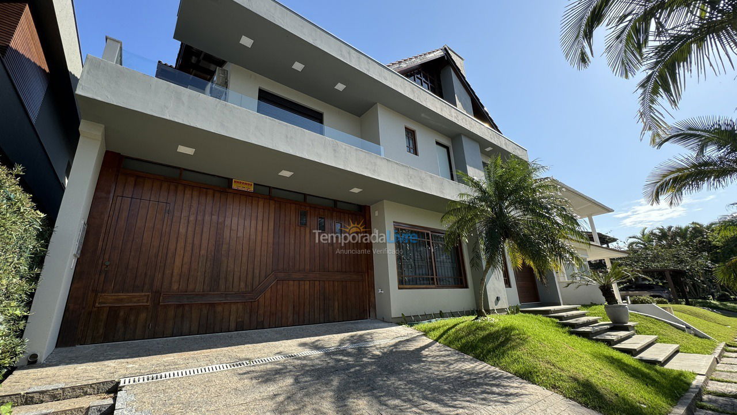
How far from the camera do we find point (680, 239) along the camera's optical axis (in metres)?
27.5

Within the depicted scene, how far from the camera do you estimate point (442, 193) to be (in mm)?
8594

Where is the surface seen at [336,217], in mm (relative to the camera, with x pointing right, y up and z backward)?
(-901, -268, -8117)

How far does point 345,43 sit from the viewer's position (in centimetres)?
754

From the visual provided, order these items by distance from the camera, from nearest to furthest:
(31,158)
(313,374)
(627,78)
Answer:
(313,374)
(627,78)
(31,158)

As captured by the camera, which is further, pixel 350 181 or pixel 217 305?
pixel 350 181

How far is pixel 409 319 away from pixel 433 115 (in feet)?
21.4

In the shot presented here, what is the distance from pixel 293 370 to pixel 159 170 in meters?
4.80

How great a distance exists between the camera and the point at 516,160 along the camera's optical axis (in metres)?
7.59

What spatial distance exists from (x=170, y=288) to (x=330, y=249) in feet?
11.7

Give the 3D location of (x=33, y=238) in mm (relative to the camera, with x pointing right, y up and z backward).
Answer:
(-4128, -387, -3549)

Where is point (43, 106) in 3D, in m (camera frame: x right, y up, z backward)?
(-8.24, 2.55, -7.30)

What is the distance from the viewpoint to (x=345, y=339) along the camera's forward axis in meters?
5.58

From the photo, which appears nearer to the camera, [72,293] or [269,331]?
[72,293]

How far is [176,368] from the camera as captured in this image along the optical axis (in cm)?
362

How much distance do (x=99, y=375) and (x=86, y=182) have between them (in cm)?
297

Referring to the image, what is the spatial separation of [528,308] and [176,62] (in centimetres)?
1447

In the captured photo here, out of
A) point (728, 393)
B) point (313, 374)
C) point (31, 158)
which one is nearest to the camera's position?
point (313, 374)

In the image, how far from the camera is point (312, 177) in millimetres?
6734

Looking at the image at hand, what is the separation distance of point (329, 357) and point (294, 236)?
3.36 metres

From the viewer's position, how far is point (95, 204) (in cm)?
505

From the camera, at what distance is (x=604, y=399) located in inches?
150

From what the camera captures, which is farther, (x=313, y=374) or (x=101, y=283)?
(x=101, y=283)
